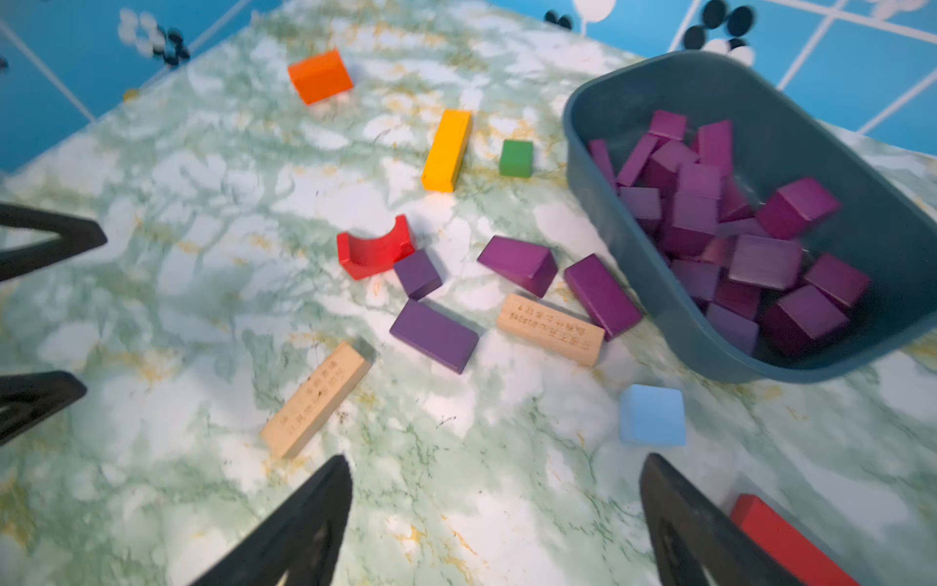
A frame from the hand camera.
Would the right arm have the shorter reach to the purple bar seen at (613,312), if arms stood at the photo's left and right edges? Yes
Asked which side of the purple cube seen at (802,204) the long purple brick seen at (522,261) is on, which answer would be a lie, right or left? Right
Sweeping your eyes right to left across the picture, which one do you see second, the purple bar or the purple cube seen at (802,204)? The purple bar
With scissors working up from the picture's bottom, which of the purple bar or the purple cube seen at (802,204) do they reach first? The purple bar
